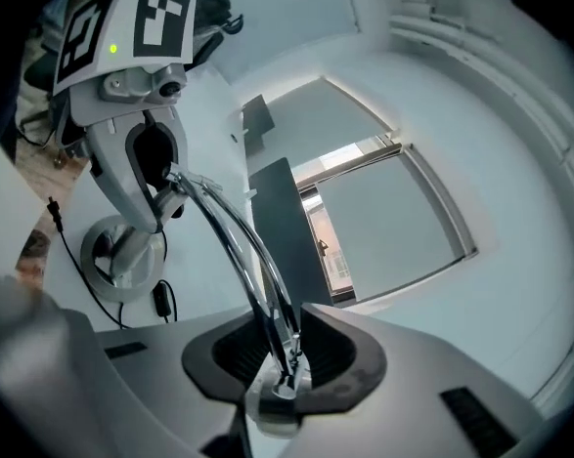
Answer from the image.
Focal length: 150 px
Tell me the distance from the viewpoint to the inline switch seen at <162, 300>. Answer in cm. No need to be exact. 21
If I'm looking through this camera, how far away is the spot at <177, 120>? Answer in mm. 118
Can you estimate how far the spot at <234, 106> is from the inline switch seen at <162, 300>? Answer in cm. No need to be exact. 150
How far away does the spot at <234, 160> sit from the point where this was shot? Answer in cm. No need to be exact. 75
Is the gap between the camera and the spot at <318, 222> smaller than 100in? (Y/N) Y.
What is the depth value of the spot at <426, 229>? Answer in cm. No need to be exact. 59
